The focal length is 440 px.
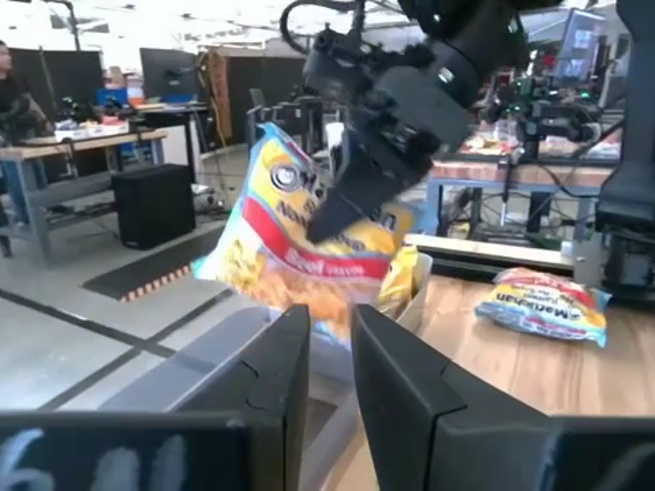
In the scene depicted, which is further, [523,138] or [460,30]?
[523,138]

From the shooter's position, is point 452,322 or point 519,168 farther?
point 519,168

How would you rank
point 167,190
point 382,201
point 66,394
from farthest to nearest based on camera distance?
point 167,190 → point 66,394 → point 382,201

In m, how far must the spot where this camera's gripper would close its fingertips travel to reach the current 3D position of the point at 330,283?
0.191

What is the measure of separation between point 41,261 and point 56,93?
159.5 centimetres

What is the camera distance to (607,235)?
605mm

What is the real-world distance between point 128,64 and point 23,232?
2158mm

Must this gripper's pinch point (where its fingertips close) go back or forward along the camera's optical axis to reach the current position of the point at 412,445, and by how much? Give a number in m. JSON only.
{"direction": "back", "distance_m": 0.041}

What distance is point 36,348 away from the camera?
6.798 feet

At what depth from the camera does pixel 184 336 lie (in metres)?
2.198

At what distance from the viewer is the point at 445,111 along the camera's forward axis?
0.232 m

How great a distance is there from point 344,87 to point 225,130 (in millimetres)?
5501

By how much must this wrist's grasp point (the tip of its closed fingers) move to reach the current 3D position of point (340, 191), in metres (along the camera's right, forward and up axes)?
(0.006, 0.173, 0.054)

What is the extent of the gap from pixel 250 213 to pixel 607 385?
1.314 ft

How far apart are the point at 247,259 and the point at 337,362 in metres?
0.196

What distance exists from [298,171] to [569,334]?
40.0cm

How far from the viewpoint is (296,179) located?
0.930ft

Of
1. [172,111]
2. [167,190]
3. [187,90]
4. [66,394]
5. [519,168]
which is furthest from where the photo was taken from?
[187,90]

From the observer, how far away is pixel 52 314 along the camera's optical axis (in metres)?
2.408

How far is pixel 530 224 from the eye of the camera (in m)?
2.783

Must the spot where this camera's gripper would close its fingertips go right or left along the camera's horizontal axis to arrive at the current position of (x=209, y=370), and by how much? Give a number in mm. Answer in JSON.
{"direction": "left", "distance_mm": 115}

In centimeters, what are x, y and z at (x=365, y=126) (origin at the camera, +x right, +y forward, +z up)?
(2.2, 26.6, 7.1)

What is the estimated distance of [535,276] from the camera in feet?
1.949

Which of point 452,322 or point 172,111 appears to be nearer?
point 452,322

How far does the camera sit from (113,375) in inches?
73.81

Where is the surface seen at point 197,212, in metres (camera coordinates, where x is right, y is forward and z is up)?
(-1.275, 4.231, 0.326)

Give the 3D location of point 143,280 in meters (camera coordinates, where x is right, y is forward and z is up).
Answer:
(-1.225, 2.857, -0.231)
